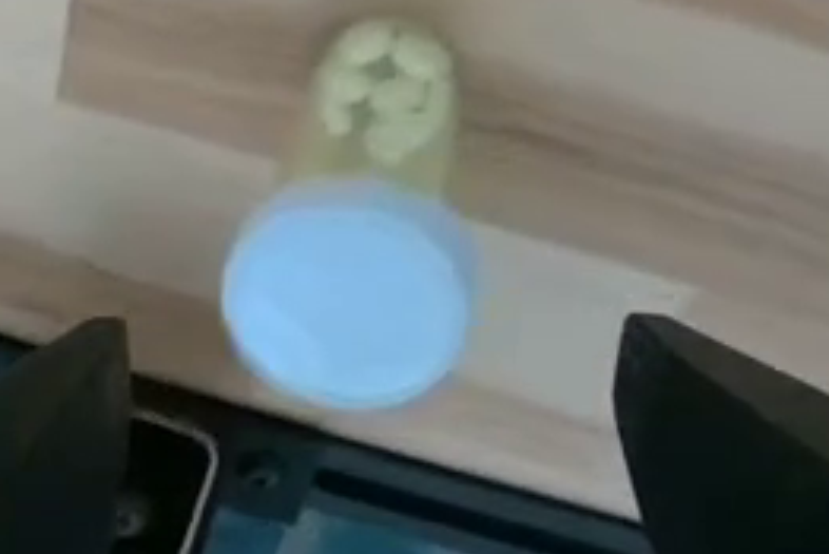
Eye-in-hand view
Before the grasp: does the round white cap at [349, 264] fit within a 6 centimetres grip aperture? (yes/no) yes
